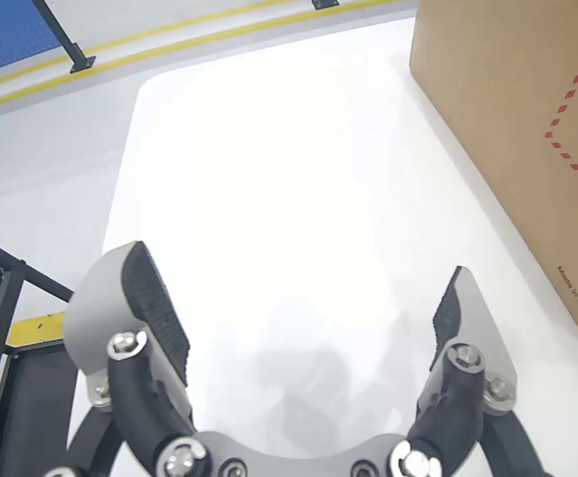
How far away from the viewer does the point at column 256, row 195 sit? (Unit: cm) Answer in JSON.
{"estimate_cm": 26.6}
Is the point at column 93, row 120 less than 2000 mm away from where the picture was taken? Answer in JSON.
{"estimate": true}
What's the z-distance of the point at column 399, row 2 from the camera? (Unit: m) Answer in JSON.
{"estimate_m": 1.736}
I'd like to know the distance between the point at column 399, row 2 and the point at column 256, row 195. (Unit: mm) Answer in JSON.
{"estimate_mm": 2040}
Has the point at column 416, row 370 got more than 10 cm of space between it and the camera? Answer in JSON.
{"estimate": true}
